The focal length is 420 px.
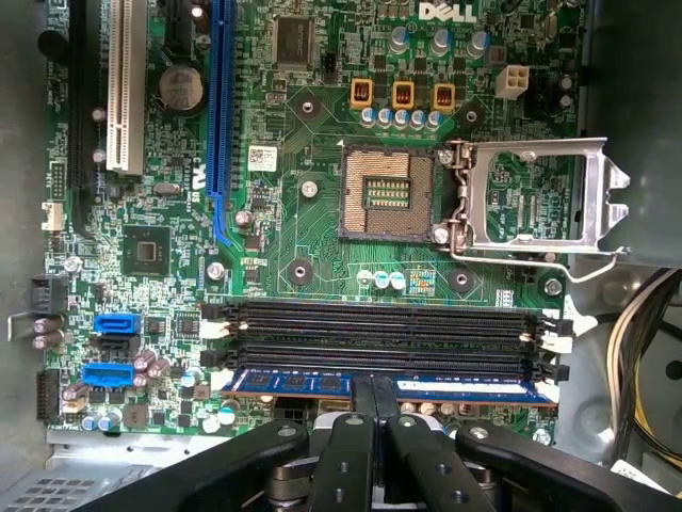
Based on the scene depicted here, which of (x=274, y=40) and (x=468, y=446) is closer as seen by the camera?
(x=468, y=446)

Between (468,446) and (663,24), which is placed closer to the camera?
(468,446)

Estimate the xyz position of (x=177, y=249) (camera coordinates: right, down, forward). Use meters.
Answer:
(-0.076, -0.005, 0.196)

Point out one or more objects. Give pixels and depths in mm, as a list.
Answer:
- ram [287, 381]: 185 mm
- motherboard [308, 245]: 195 mm
- empty processor socket [386, 192]: 193 mm

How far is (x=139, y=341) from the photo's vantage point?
0.643 feet

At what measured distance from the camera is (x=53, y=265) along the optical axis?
0.196 m

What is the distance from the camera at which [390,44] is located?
0.190 meters

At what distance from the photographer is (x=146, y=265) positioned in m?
0.195

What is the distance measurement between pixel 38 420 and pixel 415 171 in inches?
8.31

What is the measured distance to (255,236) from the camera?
7.64 inches

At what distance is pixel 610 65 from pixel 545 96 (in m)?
0.030

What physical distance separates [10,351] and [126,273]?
5.6cm

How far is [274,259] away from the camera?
0.196m

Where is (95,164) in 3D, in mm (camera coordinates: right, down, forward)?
(-112, -43, 190)

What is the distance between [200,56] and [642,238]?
0.200 metres

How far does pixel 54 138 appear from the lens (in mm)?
193

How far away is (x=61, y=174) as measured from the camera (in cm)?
19.4

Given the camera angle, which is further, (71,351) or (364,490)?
(71,351)
